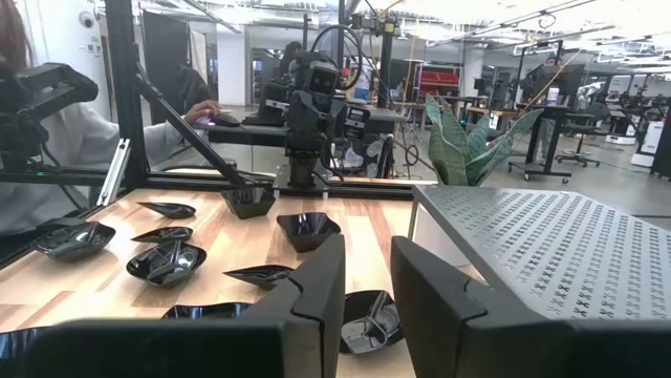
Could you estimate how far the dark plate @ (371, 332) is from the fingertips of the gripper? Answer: approximately 26.2 centimetres
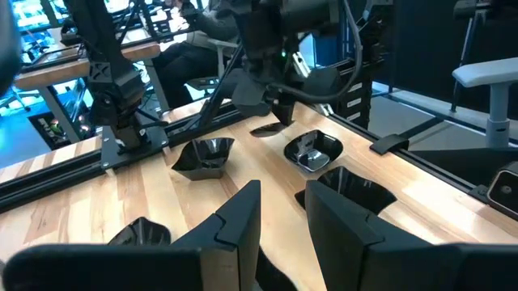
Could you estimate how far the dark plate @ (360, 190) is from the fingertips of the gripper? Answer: approximately 25.1 centimetres
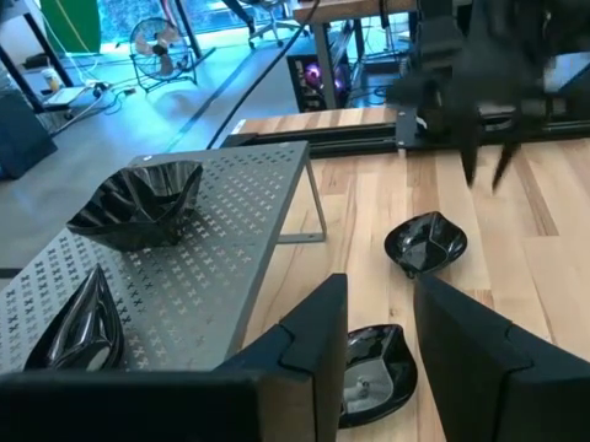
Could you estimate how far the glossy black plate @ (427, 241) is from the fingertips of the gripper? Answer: approximately 35.0 centimetres
